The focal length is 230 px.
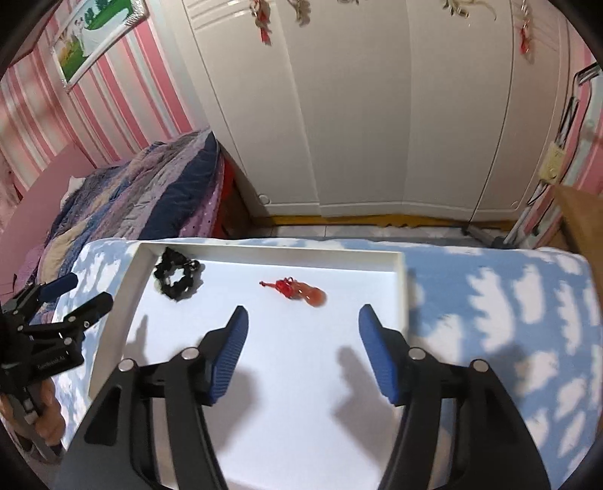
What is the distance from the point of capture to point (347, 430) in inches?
5.63

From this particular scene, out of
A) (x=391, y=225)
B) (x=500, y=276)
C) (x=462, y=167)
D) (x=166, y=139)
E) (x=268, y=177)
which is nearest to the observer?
(x=500, y=276)

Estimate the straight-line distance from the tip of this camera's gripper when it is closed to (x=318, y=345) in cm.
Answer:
8.1

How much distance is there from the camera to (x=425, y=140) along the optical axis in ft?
2.395

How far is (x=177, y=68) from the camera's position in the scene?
102.2 centimetres

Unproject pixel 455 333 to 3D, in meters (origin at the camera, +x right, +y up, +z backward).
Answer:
(0.140, -0.079, -0.167)

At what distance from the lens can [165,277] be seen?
0.263 meters

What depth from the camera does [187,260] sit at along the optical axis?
25.0 cm

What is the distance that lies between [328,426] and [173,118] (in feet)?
6.342

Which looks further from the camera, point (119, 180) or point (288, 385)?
point (119, 180)

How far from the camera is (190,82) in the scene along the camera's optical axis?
44.16 inches

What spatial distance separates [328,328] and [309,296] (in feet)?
0.118

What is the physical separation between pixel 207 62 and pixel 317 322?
0.910 m

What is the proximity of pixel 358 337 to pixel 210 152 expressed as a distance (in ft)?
3.065

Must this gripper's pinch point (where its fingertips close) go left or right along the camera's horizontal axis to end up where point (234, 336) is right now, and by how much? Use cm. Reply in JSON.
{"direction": "left", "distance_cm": 3.0}

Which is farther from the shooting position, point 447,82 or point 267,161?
point 267,161

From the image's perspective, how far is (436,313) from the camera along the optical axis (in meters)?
0.184

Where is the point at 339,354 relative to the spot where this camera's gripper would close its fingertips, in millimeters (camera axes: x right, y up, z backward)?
(32, -56, -54)

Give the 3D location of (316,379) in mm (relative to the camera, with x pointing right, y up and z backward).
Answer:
(12, -112, -174)

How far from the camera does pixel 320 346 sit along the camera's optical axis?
190 millimetres

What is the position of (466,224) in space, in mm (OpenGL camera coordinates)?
(881, 124, -1014)

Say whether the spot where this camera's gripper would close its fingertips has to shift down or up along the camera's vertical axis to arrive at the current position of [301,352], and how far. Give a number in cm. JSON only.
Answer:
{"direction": "down", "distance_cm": 5.6}

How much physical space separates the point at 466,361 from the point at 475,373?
14.0 cm

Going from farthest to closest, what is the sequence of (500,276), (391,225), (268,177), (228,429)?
(391,225), (268,177), (500,276), (228,429)

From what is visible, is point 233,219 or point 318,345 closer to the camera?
point 318,345

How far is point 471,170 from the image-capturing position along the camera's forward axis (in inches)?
29.75

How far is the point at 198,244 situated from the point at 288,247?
0.354ft
